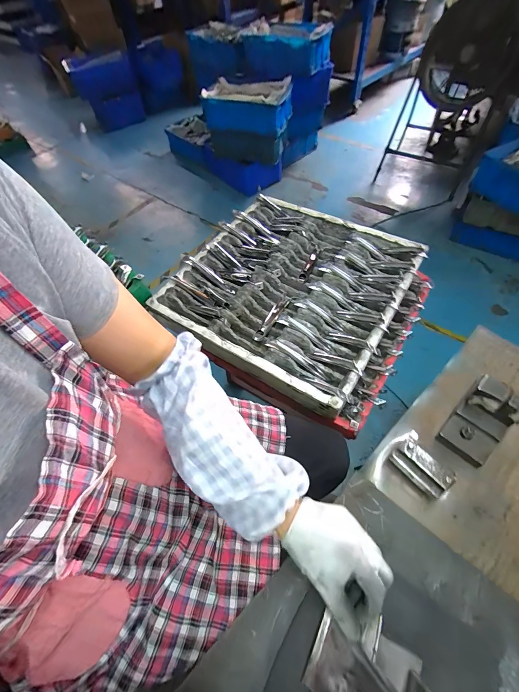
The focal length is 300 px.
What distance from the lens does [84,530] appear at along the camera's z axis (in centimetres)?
26.6

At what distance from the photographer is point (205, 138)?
7.286 feet

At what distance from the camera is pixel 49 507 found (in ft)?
0.69

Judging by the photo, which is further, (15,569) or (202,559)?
(202,559)

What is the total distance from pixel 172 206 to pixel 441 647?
7.528 ft

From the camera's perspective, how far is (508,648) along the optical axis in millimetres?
303

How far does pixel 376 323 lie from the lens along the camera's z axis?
2.220 feet

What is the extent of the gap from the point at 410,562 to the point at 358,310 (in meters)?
0.53

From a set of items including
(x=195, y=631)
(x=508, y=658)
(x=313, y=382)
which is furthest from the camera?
(x=313, y=382)

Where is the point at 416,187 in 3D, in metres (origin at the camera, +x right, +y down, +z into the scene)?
(1.054, -1.056, 1.967)

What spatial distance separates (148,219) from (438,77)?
2.09 metres

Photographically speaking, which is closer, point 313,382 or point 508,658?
point 508,658

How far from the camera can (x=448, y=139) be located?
2164 millimetres

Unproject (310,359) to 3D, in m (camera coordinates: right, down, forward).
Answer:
(0.118, 0.031, 0.685)

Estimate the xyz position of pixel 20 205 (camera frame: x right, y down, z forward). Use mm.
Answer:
(-171, -101, 226)

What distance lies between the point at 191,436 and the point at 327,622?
246 millimetres

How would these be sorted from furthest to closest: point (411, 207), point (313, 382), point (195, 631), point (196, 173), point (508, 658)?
point (196, 173)
point (411, 207)
point (313, 382)
point (195, 631)
point (508, 658)

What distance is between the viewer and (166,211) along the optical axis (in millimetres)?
2091

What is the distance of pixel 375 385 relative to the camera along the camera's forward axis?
2.388 ft

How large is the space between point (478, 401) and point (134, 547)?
478 mm

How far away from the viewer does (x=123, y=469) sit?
37.4 cm

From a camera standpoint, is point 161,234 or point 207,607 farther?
point 161,234

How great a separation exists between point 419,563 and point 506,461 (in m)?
0.19
